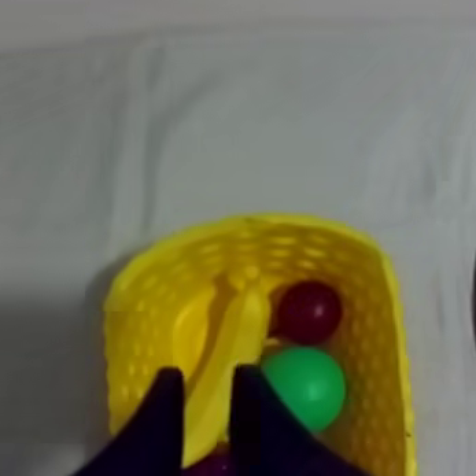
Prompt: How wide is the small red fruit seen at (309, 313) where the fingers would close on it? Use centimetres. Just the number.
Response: 4.9

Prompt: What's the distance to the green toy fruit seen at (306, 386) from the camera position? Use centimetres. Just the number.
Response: 34.1

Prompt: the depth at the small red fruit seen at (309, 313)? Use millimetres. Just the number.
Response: 376

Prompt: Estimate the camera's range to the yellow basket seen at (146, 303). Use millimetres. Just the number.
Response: 367

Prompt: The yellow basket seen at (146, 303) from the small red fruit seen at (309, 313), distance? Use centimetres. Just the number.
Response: 11.8

